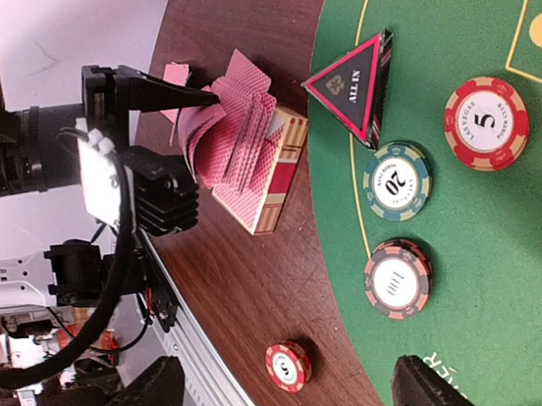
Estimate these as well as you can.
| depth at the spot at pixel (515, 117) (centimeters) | 10.9 |
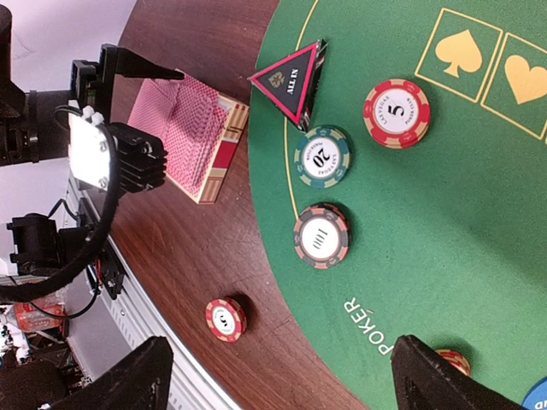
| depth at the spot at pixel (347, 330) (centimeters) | 18.6 |
